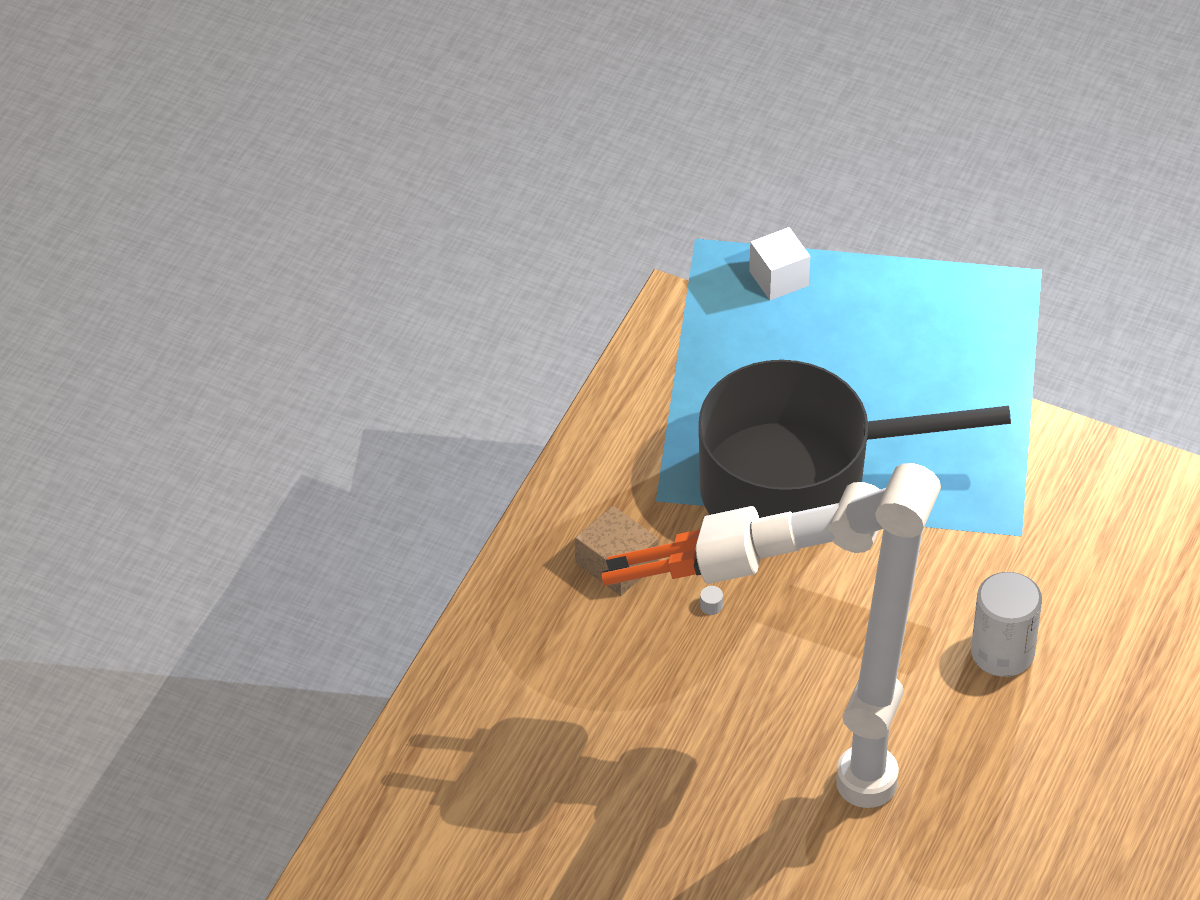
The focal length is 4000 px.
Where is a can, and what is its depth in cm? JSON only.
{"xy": [1006, 624], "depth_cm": 453.9}
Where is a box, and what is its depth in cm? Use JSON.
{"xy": [611, 541], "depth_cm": 468.5}
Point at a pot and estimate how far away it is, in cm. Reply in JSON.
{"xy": [796, 437], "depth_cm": 484.4}
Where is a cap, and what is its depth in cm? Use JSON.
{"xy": [711, 600], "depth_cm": 466.5}
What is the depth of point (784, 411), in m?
4.842
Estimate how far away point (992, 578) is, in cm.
457.3
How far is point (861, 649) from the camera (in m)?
4.646
